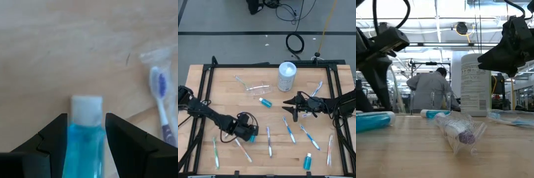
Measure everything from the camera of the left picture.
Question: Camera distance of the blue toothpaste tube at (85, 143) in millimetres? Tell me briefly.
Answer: 117 mm or so.

